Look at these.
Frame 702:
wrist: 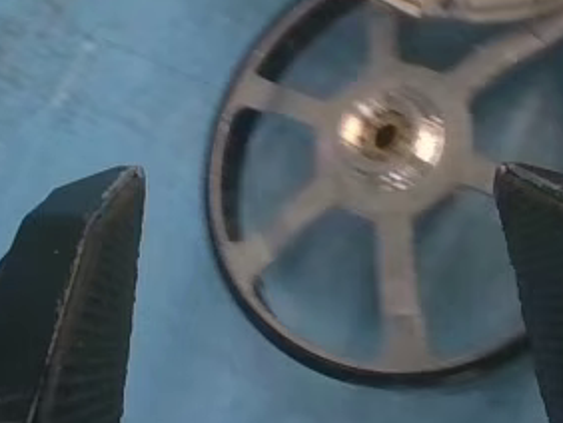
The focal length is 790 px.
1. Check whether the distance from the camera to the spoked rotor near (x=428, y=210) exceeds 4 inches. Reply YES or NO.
YES
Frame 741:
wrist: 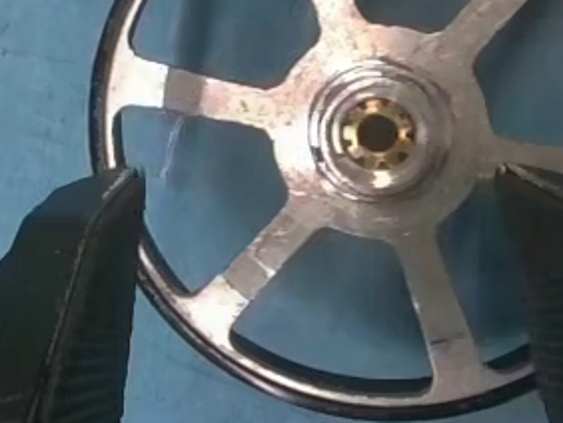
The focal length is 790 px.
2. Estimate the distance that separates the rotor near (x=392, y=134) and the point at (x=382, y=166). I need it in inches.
It comes to 0.2 inches.
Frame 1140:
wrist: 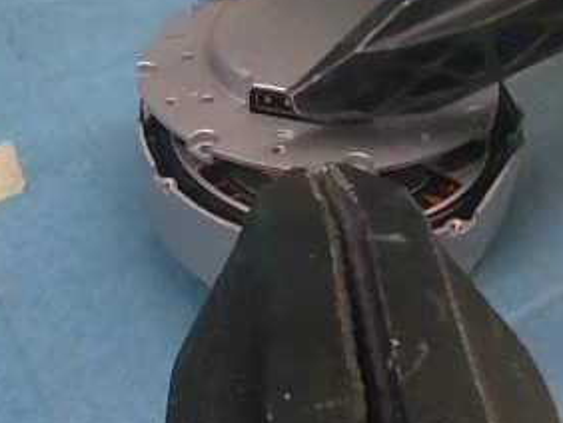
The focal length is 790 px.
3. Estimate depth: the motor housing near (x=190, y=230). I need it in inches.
Around 6.9 inches.
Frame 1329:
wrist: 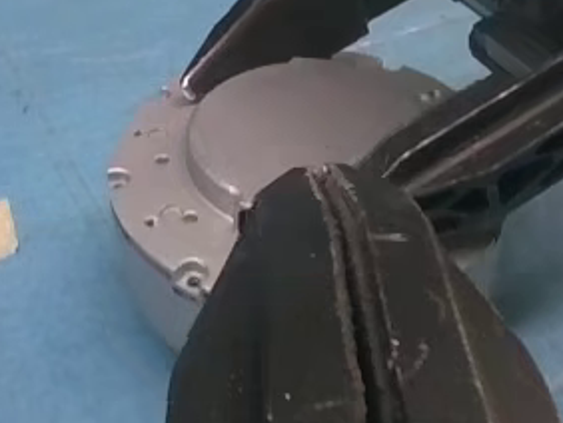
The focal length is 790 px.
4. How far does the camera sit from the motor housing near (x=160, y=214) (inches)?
6.6 inches or so.
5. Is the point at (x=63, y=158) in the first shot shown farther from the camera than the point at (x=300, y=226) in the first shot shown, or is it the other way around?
The point at (x=63, y=158) in the first shot shown is farther.
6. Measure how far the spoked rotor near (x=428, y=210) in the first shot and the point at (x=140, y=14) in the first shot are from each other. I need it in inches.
Straight line: 3.4 inches.
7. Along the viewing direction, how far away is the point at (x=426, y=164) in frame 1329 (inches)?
About 5.5 inches.
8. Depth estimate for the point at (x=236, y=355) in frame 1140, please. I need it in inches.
The depth is 2.7 inches.
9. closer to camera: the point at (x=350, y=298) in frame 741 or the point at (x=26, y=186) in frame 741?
Should be the point at (x=350, y=298) in frame 741.
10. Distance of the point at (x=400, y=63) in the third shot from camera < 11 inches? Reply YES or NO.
YES
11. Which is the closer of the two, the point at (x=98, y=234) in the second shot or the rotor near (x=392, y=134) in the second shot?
The closer one is the point at (x=98, y=234) in the second shot.
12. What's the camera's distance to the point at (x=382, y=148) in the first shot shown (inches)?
Maybe 6.3 inches.
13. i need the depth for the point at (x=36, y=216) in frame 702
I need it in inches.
3.3 inches from the camera.
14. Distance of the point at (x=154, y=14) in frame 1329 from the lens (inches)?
It's about 12.5 inches away.
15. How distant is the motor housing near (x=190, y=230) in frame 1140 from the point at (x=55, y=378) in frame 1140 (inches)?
Around 1.8 inches, point to point.
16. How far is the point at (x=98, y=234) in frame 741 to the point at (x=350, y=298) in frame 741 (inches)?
About 2.7 inches apart.
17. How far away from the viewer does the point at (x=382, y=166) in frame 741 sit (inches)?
Around 4.4 inches.
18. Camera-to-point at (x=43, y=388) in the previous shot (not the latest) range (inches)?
Somewhere near 6.8 inches.
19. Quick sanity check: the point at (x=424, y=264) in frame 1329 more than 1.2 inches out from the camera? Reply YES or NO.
YES
